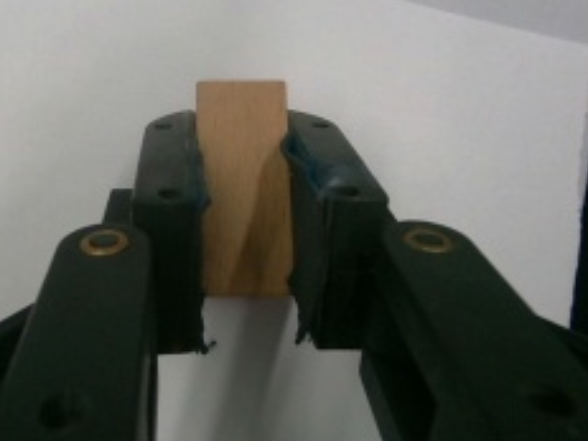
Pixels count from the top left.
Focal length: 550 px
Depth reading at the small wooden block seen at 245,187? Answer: roughly 9.7 cm
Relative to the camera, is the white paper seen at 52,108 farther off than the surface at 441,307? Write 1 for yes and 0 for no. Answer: 1
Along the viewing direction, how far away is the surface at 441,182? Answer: roughly 11.9 cm
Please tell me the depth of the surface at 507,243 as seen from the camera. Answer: roughly 11.9 cm
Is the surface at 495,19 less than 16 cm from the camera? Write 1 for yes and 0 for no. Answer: 1
